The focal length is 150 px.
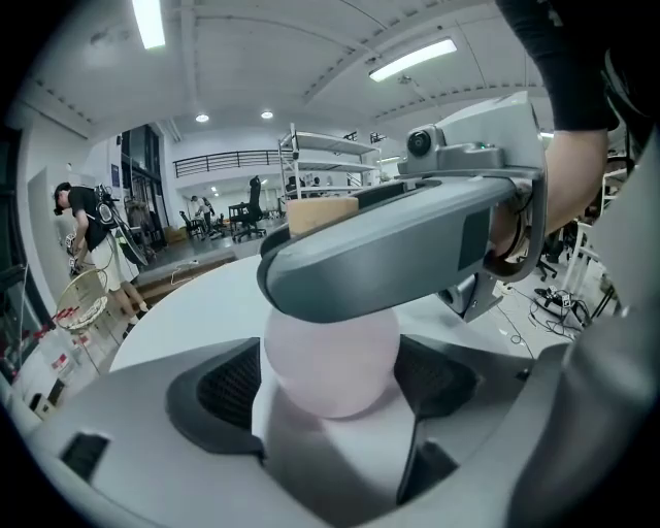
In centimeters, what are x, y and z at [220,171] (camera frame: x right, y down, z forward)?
(-521.6, -426.3, 582.1)

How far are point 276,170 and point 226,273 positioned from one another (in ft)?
29.346

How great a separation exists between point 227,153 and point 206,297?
28.716ft

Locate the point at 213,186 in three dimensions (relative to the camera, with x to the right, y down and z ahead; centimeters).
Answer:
(-571.9, -371.4, 612.6)

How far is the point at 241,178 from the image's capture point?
6788 mm

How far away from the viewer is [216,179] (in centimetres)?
586.8

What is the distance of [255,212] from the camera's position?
2.785 m

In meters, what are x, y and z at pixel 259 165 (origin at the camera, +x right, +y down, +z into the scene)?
(-3.614, -4.898, 6.755)

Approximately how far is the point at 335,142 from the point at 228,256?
263.9 cm

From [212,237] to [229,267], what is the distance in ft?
13.620

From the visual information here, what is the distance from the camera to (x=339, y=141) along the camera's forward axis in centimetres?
234.9

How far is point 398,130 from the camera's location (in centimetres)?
343.4

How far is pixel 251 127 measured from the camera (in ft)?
18.109

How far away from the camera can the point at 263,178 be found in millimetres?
7454

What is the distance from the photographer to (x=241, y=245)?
2381 millimetres

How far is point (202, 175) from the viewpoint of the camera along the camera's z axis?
213.52 inches

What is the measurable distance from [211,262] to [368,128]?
4.428 m
